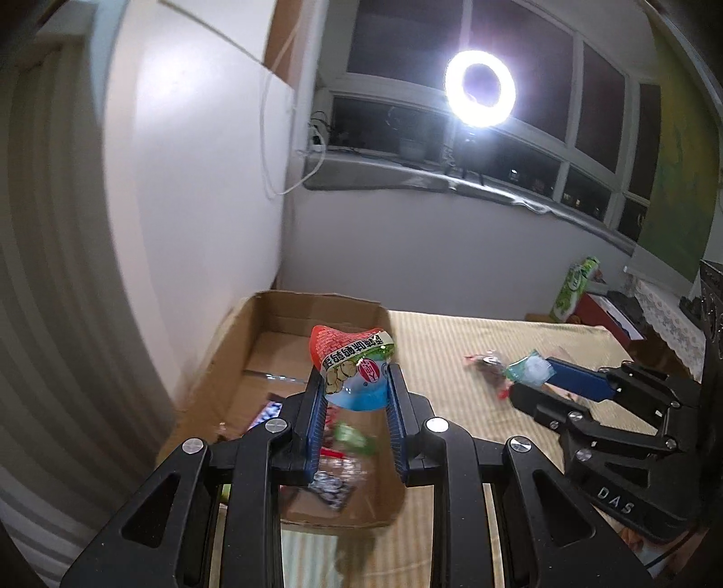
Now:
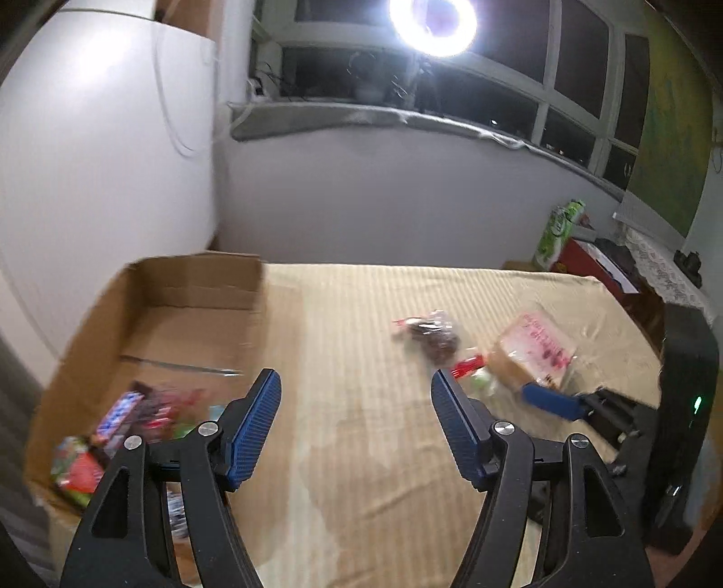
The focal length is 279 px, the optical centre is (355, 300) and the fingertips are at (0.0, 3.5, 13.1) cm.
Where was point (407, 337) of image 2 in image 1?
[473, 368]
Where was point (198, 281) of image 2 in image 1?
[317, 315]
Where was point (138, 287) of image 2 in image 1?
[259, 314]
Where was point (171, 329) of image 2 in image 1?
[292, 352]
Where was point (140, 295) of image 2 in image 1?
[261, 321]
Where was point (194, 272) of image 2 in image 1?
[315, 308]
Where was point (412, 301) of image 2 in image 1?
[473, 343]
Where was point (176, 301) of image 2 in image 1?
[291, 330]
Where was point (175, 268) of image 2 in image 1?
[298, 303]
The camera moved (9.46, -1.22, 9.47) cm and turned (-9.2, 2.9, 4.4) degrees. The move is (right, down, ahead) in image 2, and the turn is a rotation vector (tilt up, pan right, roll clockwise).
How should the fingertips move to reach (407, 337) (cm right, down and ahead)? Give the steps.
Same point in image 1: (473, 368)
Lens distortion: too large to triangulate
Estimated depth ≈ 26.6 cm
Right of the camera = (x - centre x) × depth / focal length = (407 - 355) × 26.6 / 279 = 5.0 cm
Down from the camera = (y - centre y) × depth / focal length = (337 - 300) × 26.6 / 279 = 3.5 cm
From the fingertips = (right, down, depth) - fingertips = (5.0, 3.5, 26.6) - (0.0, 3.5, 13.1) = (5.0, 0.0, 13.5) cm
Between the fingers? no
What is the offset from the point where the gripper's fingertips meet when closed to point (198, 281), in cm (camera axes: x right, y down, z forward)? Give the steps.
Same point in image 1: (317, 315)
Lens distortion: too large to triangulate
Estimated depth ≈ 24.7 cm
Right of the camera ≈ -15.7 cm
Down from the camera ≈ -2.0 cm
From the fingertips = (right, down, depth) - fingertips = (-15.7, -2.0, 24.7) - (0.0, 3.5, 13.1) = (-15.7, -5.5, 11.6) cm
Between the fingers? no
